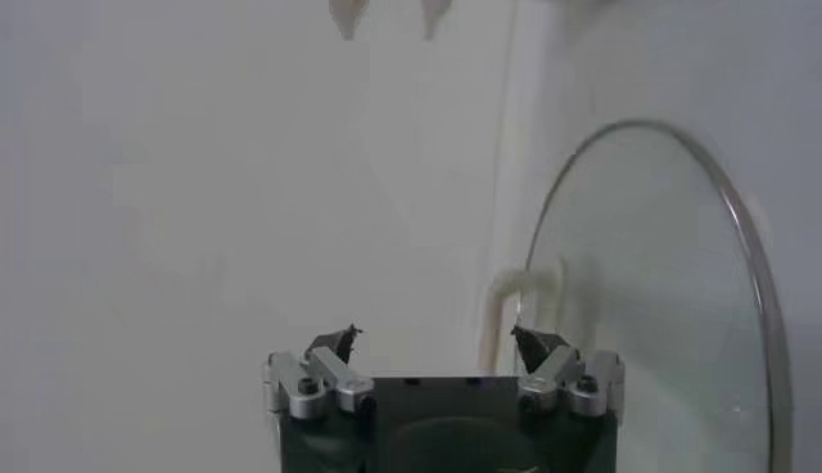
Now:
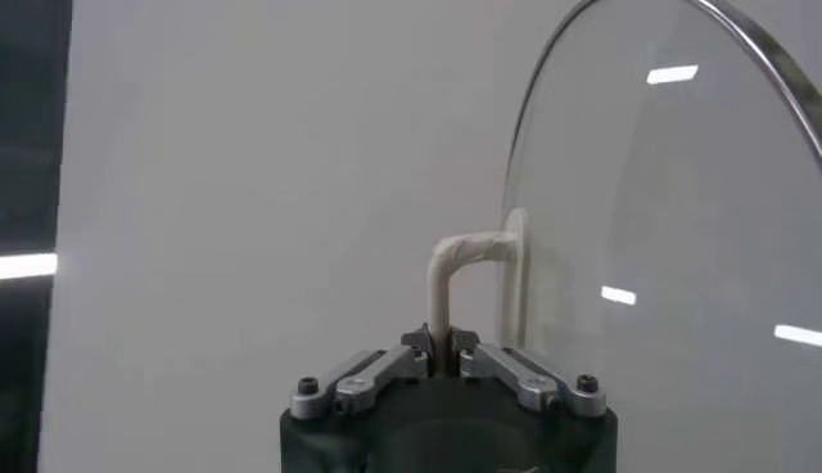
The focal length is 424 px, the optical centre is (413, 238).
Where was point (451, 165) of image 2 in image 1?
[125, 68]
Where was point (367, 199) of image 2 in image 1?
[36, 104]
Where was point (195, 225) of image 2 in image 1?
out of view
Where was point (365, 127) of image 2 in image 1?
[25, 29]
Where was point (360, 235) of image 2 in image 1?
[30, 141]
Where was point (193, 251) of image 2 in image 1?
out of view
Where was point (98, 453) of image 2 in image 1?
out of view
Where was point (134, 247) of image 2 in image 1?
out of view
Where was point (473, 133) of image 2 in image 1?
[145, 38]
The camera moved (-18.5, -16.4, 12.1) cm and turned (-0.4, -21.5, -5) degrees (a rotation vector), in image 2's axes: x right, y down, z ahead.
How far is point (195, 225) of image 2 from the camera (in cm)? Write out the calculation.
In image 1: out of view, so can't triangulate
Depth ~ 68.4 cm
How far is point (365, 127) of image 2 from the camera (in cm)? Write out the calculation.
In image 1: (25, 29)
Lens distortion: small
With the camera's turn undone = (25, 29) rotated by (0.4, 21.5, 5) degrees = (264, 48)
Disparity in x = 264 - 365 = -101 px
Pixels from centre = 264 - 413 = -149 px
Depth = (focal length * move right - pixels from centre * move ahead) / disparity = (424 * (-18.5) - (-149) * 12.1) / (-101) = (-7844 - (-1802.9)) / (-101) = -6041.1 / (-101) = 59.8 cm
